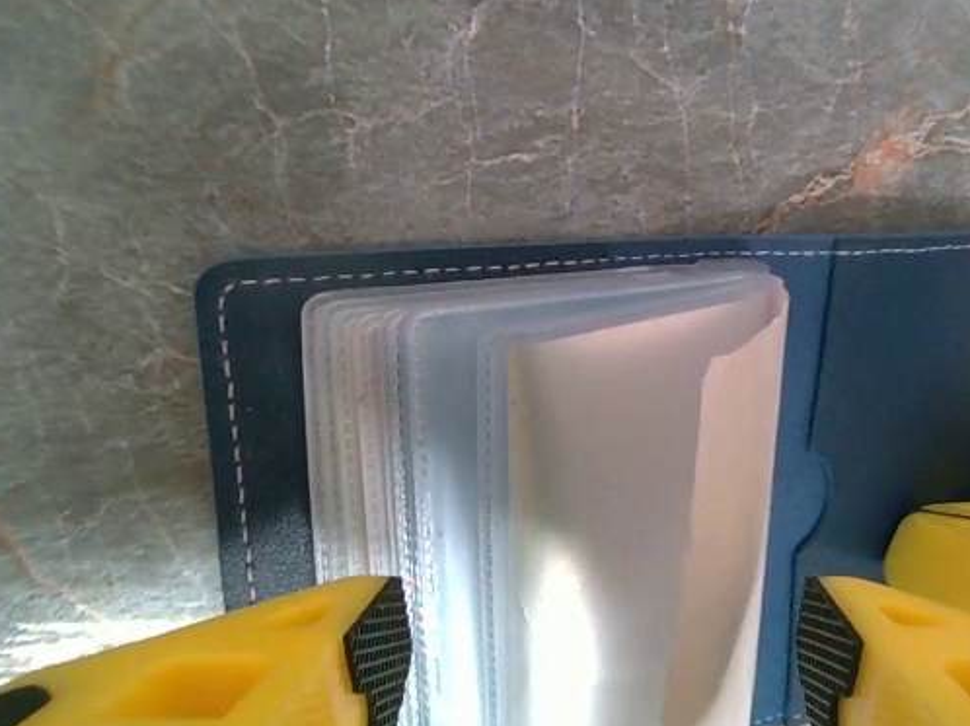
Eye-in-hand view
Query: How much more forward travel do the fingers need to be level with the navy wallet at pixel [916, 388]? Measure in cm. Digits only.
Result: 6.5
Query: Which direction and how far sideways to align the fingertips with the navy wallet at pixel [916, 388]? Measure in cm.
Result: right: 6.3
